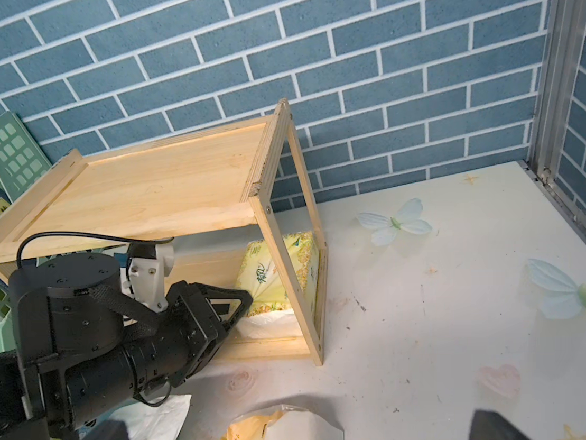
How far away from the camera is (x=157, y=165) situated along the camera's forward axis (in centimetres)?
41.4

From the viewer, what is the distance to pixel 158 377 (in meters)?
0.304

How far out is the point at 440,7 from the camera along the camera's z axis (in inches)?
18.98

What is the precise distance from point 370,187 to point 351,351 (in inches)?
12.55

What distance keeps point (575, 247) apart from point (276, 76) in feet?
1.488

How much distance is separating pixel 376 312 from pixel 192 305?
9.23 inches

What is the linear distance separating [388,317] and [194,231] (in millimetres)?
266

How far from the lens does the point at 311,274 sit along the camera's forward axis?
45.5cm

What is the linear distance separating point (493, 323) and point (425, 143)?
302mm

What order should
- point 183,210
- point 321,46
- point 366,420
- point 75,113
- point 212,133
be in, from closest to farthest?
point 183,210 → point 366,420 → point 212,133 → point 321,46 → point 75,113

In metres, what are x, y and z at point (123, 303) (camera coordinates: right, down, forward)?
(-0.126, 0.058, 0.262)

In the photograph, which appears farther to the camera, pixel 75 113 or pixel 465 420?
pixel 75 113

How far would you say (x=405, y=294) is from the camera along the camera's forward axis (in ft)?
1.516

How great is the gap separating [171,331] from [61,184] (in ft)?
0.828

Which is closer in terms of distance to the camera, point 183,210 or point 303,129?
point 183,210

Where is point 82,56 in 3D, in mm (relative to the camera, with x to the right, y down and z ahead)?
(-315, -226, 532)

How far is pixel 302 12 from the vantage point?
0.490m

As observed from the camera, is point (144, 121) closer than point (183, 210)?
No

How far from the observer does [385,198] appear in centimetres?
61.1

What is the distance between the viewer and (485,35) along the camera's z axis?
50.3cm

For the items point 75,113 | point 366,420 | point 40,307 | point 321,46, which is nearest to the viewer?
point 40,307

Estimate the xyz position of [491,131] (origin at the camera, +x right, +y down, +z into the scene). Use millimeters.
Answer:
(325, -135, 589)

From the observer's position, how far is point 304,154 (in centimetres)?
62.2
